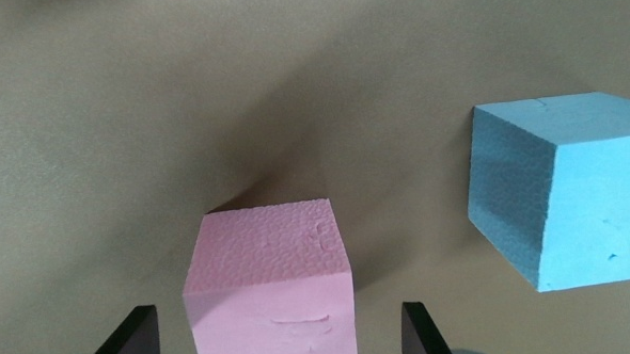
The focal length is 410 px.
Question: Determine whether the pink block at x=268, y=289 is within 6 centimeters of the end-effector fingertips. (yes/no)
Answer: yes

